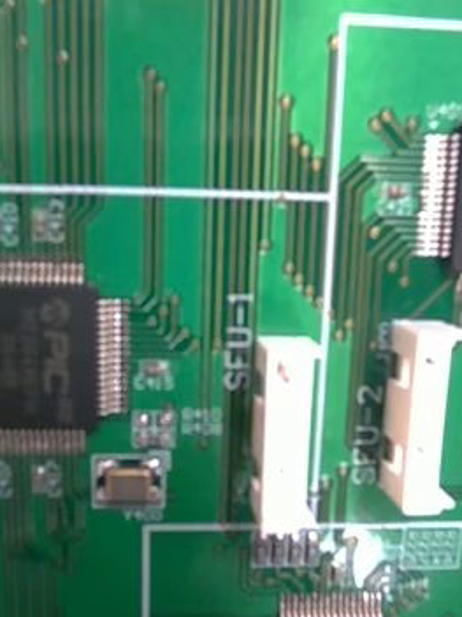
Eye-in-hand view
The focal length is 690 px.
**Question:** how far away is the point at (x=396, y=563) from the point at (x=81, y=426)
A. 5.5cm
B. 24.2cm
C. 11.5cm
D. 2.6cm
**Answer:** D

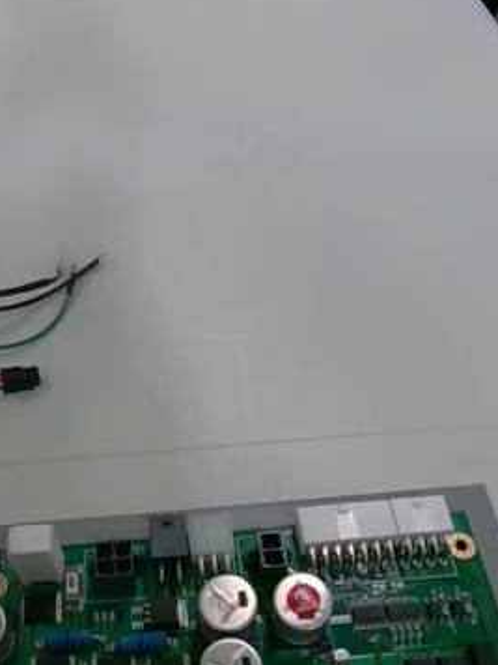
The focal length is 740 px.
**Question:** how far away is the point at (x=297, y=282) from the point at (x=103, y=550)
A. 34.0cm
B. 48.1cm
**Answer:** A

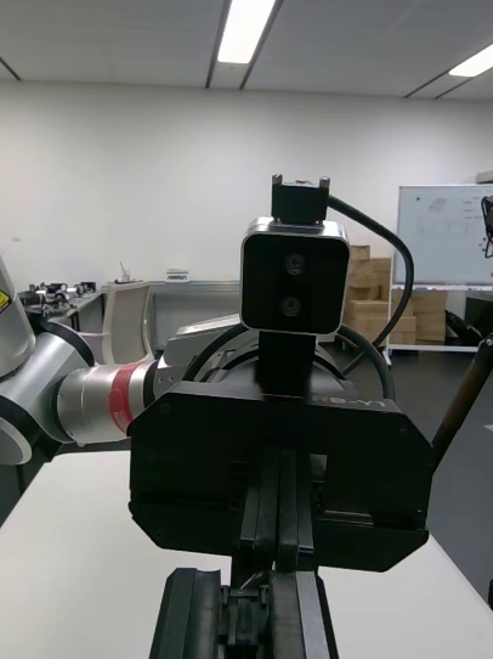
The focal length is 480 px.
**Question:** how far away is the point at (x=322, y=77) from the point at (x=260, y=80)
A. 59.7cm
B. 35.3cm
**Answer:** A

